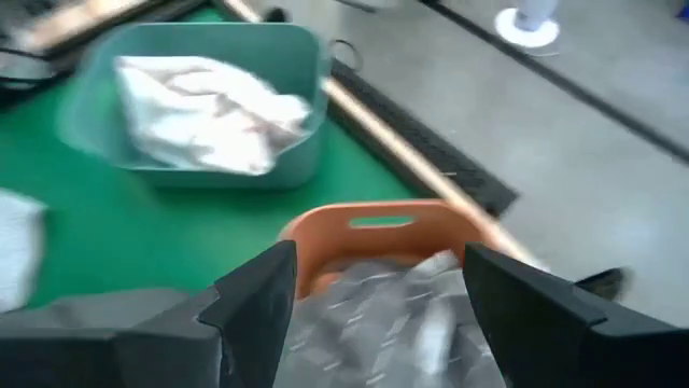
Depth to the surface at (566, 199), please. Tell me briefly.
1.35 m, roughly.
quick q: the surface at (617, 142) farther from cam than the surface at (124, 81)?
Yes
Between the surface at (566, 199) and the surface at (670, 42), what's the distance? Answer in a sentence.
I'd say 1.14 m.
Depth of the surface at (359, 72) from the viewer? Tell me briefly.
1.67 m from the camera.
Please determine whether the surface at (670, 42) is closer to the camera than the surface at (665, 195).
No
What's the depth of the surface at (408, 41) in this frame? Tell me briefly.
About 1.77 m.
